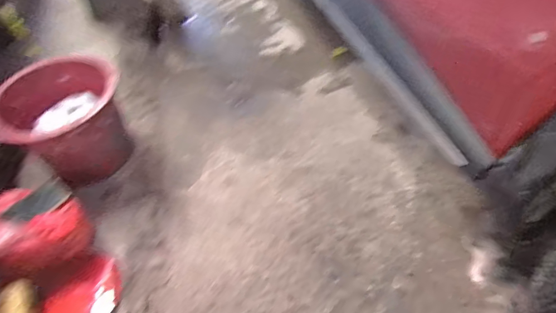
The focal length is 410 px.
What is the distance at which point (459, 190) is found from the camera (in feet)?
3.422

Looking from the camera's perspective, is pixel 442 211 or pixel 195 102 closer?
pixel 442 211

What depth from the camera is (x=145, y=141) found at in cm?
113.3

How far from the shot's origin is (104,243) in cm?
94.2

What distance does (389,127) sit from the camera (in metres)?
1.210

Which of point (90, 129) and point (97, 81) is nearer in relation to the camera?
point (90, 129)

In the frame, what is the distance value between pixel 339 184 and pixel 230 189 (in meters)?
0.294

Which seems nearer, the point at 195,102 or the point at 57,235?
the point at 57,235

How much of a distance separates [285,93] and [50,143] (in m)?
0.751

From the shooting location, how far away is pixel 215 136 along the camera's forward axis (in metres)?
1.264

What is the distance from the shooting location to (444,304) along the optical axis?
845mm

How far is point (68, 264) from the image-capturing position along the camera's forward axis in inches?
35.43

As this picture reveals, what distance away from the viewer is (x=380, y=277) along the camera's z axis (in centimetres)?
91.4

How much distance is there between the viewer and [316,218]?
1015 mm

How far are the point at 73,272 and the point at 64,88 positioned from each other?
45.2cm

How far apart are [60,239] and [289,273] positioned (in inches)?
18.90

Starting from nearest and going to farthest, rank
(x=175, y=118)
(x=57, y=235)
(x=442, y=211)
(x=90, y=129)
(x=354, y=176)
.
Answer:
(x=57, y=235) < (x=90, y=129) < (x=442, y=211) < (x=354, y=176) < (x=175, y=118)

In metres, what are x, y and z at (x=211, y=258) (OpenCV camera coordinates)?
(-0.151, 0.236, 0.963)

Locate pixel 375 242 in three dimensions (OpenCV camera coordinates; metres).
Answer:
(0.234, 0.204, 0.964)

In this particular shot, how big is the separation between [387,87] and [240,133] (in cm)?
52.4

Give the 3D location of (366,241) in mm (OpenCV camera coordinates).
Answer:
(213, 203, 968)

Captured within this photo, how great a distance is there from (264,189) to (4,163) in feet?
2.127

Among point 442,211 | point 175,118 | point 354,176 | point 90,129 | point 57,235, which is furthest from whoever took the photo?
point 175,118
